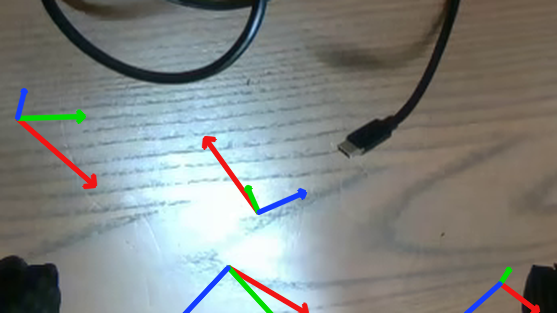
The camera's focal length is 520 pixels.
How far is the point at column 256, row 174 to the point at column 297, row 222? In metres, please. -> Estimated: 0.038 m.
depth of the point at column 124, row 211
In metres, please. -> 0.255 m.
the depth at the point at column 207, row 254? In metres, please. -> The point at column 207, row 254 sits about 0.277 m away.
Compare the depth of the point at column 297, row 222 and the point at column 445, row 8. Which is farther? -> The more distant is the point at column 297, row 222.
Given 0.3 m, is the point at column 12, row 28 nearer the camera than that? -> yep
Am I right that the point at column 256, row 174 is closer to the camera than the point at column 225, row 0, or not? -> nope
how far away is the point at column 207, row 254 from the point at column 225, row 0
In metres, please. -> Looks like 0.131 m.
